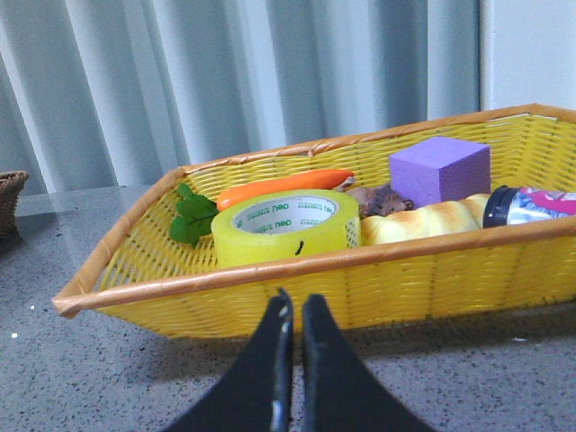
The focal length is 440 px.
Prompt: how much do we shift the wrist sideways to center the fingers on the tape at (250,236)
A) left 26 millimetres B) right 26 millimetres
Response: A)

Prompt: Measured only along the gripper's pointing direction, how far away from the fingertips is the purple block at (443,168)?
A) 359 millimetres B) 243 millimetres
Response: B)

Prompt: How far in front of the end effector tip, along its axis, is the tape at (250,236)?
A) 353 millimetres B) 726 millimetres C) 171 millimetres
Response: C)

Prompt: Compute the lateral displacement of the yellow basket at (158,283) from the center of the fingertips.
A) left 67 millimetres B) right 67 millimetres
Response: A)

Prompt: Is the gripper currently to the right of the purple block at (443,168), so that it must move left?
A) No B) Yes
Response: A)

Prompt: From the tips of the fingers, how far forward along the approach axis is the yellow basket at (158,283)?
A) 100 millimetres B) 49 millimetres
Response: A)

